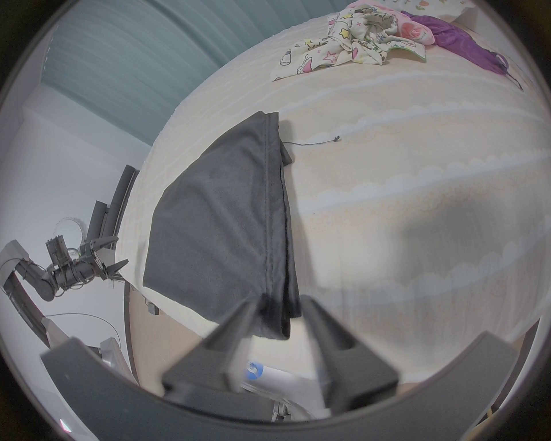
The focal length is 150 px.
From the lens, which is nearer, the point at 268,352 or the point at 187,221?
the point at 268,352

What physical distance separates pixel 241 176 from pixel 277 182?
5.2cm

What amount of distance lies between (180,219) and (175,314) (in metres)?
0.16

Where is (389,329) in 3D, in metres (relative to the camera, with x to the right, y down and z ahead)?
(0.077, 0.073, 0.071)

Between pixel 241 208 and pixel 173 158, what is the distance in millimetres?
399

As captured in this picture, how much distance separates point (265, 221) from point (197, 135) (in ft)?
1.15

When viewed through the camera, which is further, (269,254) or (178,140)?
(178,140)

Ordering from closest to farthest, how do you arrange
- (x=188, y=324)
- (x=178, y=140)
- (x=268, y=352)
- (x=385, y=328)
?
(x=385, y=328)
(x=268, y=352)
(x=188, y=324)
(x=178, y=140)

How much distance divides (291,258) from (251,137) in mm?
163

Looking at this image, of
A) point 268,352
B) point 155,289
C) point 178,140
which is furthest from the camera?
point 178,140

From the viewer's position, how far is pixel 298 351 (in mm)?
97

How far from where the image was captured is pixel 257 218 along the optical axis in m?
0.15

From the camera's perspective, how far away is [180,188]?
0.818ft

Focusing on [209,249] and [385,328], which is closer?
[385,328]

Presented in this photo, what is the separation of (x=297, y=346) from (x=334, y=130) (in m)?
0.20

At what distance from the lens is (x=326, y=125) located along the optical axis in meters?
0.14

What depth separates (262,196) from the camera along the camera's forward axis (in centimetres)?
16.0

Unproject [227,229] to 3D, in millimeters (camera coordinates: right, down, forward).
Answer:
(-56, 10, 170)

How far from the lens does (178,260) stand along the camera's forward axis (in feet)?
0.69

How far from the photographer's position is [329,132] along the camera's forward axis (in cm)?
13.8

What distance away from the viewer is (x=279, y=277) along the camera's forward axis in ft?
0.41

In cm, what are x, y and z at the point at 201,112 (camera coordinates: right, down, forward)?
(-25.6, -37.3, 41.1)

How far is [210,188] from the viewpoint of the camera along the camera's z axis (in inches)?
7.80
